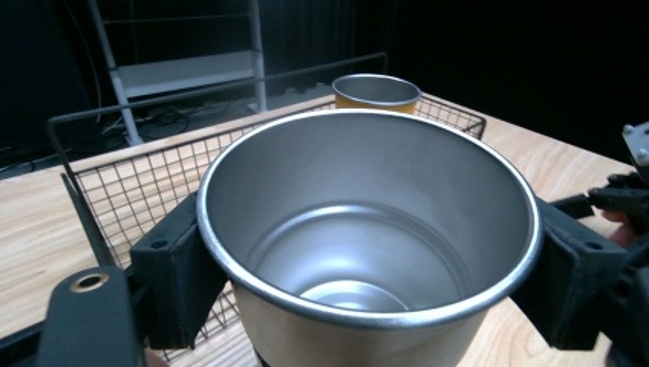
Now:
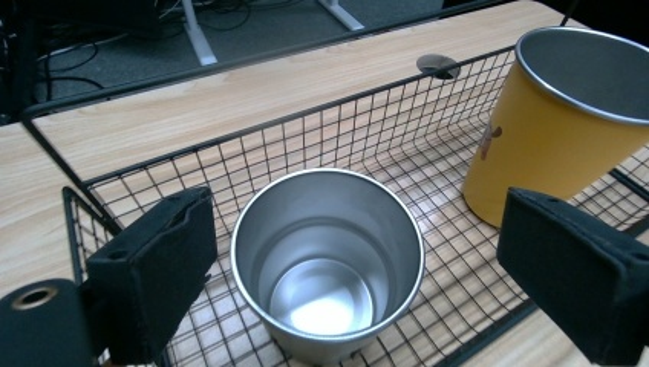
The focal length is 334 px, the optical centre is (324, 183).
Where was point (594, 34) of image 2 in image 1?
[378, 76]
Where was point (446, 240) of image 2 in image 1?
hidden
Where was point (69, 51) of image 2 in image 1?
[3, 171]
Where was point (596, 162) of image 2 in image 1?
hidden
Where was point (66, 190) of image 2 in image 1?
[63, 174]
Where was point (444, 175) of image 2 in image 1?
hidden
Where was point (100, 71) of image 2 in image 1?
hidden
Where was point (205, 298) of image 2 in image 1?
hidden
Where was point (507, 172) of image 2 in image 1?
hidden
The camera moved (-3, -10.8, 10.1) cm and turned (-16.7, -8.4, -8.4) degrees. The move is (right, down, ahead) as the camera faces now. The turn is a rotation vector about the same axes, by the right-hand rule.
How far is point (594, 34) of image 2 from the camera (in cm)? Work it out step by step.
Match in image 1: (378, 76)
Lens distortion: small
Corrected for the turn = (378, 76) rotated by (16.7, 8.4, 8.4) degrees = (469, -38)
Disparity in x = 469 - 594 = -125 px
Pixels from centre = 469 - 324 = 145 px
Depth = (focal length * move right - pixels from centre * move ahead) / disparity = (334 * (-3) - 145 * 10.1) / (-125) = (-1002 - 1464.5) / (-125) = -2466.5 / (-125) = 19.7 cm
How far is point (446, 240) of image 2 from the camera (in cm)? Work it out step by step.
Match in image 1: hidden, so can't triangulate
Depth by eye ~ 23.2 cm
